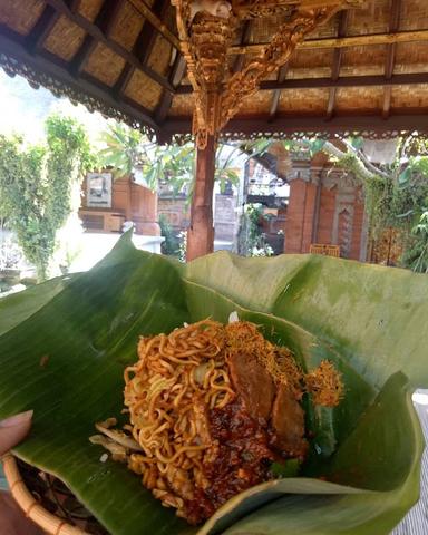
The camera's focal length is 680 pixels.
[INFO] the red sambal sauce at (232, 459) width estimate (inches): 2
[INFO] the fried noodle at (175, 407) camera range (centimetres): 45
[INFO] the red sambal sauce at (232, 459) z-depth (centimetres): 44
